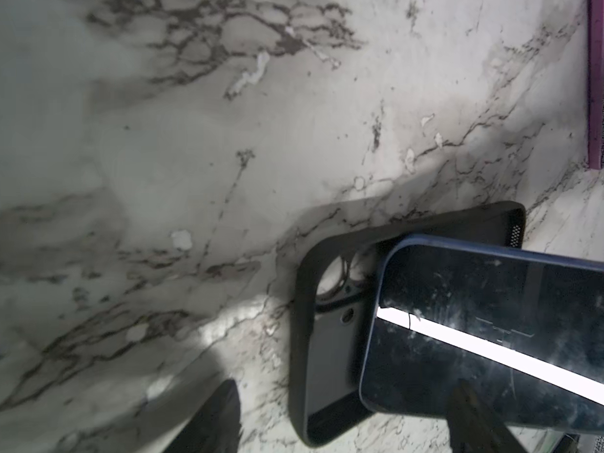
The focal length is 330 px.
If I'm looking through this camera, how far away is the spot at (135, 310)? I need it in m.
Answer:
roughly 0.087 m
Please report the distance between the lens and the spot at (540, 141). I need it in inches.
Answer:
roughly 7.2 in
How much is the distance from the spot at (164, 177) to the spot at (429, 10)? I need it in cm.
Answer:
roughly 10.5 cm
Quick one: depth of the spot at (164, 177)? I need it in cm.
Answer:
roughly 8.2 cm
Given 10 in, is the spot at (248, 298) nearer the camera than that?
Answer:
yep
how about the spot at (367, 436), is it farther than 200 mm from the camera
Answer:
nope
